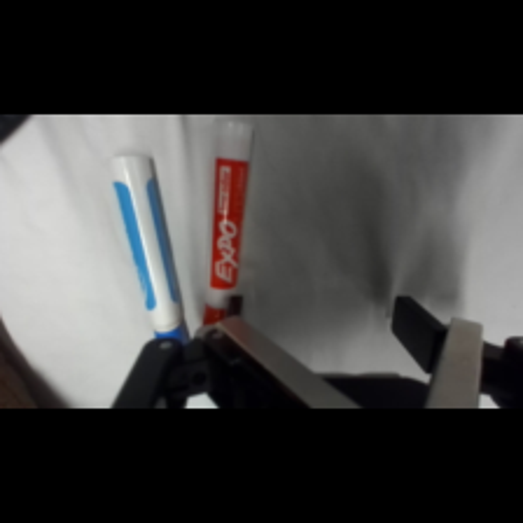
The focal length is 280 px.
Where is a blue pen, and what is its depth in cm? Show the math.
Pixel: (134, 183)
Endpoints: (134, 253), (169, 245)
Span in the image = √((169 - 134)² + (253 - 245)²) = 36 px
Real span ≈ 1.9 cm
Depth = focal length × real span / span in the image = 280 × 1.9 / 36 = 14.8 cm
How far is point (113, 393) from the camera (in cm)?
19.1
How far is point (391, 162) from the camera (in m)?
0.139
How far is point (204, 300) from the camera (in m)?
0.167
